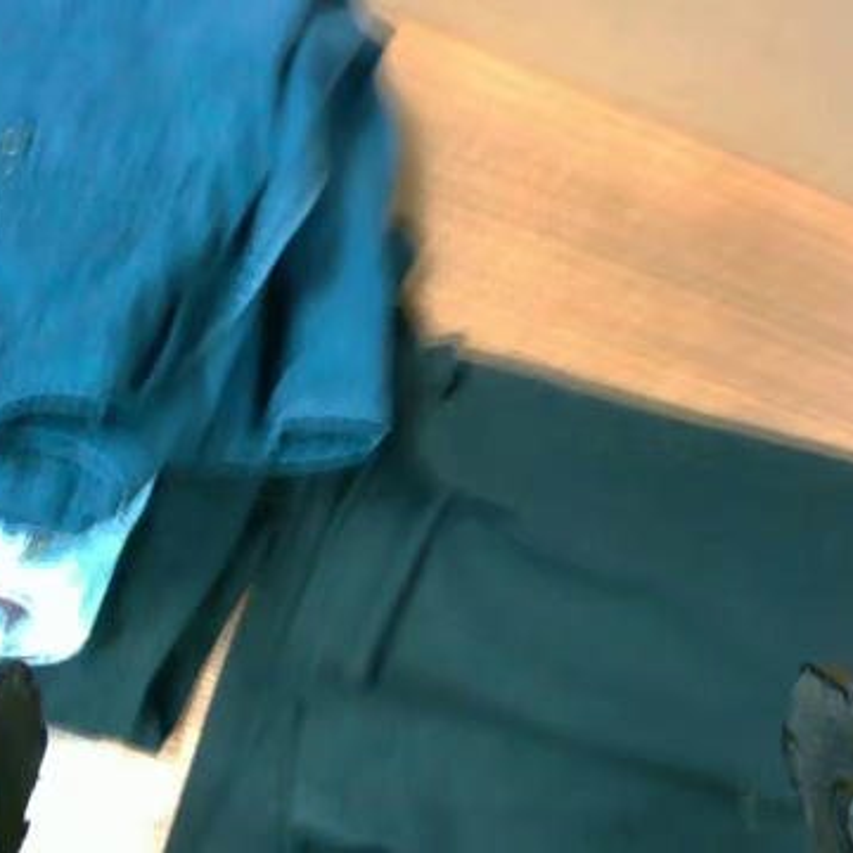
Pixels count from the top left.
Which way should I jog the tool to line it up with the black garment at column 548, row 595, left or right?
Answer: right
How far forward along the approach axis does the black garment at column 548, row 595 sit relative to the gripper's fingertips in centimetres?
Answer: 20 cm
